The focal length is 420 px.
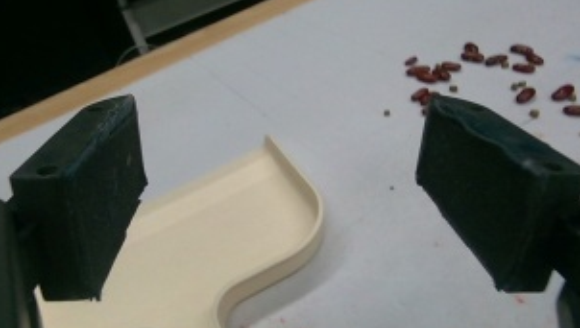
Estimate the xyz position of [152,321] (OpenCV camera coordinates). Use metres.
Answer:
(-0.069, 0.078, 0.205)

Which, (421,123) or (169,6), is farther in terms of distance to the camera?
(169,6)

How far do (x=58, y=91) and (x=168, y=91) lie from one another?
1.542 metres

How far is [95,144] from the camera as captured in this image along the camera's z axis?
81 millimetres

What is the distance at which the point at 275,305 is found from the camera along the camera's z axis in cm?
20.4

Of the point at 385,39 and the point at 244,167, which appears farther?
the point at 385,39

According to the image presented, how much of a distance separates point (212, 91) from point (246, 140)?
3.41 inches

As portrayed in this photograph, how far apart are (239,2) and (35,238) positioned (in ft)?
6.025

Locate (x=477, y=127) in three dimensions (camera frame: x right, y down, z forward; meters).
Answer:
(0.040, -0.008, 0.093)

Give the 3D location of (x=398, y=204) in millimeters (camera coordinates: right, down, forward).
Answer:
(60, 22, 238)

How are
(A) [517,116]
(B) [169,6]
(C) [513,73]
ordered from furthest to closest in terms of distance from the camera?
(B) [169,6] → (C) [513,73] → (A) [517,116]

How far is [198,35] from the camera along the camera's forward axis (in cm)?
50.8

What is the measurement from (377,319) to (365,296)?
0.012 meters

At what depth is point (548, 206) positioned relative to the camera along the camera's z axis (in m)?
0.078

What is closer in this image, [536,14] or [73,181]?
[73,181]

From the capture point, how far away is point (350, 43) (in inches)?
15.23

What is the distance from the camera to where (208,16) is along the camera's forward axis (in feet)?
5.634

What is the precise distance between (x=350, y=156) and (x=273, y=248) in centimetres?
8.4

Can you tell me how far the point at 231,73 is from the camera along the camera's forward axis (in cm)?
38.3

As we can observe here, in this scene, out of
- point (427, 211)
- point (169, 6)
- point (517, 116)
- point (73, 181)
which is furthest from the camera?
point (169, 6)

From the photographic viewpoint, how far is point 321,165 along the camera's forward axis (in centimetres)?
27.2

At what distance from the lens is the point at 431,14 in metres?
0.402

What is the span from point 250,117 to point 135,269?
0.479ft
